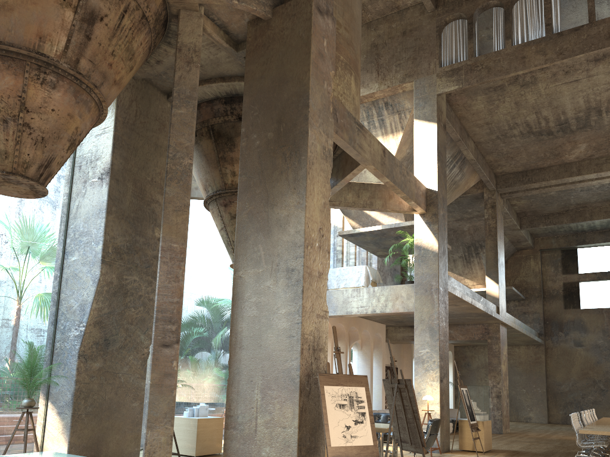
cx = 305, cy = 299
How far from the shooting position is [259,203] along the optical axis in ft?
22.1

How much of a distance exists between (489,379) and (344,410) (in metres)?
14.1

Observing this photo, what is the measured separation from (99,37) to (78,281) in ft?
11.9

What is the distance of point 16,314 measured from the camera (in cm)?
3868

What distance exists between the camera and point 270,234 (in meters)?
6.56

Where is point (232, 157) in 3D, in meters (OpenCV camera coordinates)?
(-1.32, -2.56, 9.44)

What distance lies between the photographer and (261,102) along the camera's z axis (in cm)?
700

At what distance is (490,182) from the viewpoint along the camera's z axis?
18.7m

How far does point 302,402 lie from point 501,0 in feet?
38.7

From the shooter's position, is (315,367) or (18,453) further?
(18,453)

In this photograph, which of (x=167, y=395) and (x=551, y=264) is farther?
(x=551, y=264)

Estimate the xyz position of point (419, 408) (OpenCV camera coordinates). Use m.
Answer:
(2.67, 2.55, 12.19)

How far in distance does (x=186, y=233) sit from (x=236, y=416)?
2.36 m

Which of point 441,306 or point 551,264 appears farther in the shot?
point 551,264

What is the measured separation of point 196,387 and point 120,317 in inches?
1675

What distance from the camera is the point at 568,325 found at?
25946mm

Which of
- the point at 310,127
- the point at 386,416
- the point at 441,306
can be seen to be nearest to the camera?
the point at 310,127

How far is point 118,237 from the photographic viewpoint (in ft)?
27.0

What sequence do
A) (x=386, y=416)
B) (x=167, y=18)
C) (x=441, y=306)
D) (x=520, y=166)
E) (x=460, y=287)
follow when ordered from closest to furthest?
(x=167, y=18), (x=386, y=416), (x=441, y=306), (x=460, y=287), (x=520, y=166)

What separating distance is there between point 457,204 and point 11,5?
18.1m

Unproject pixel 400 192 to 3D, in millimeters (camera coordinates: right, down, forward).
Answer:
(2100, -2361, 11568)

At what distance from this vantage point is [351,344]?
18.3 m

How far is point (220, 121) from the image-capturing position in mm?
9300
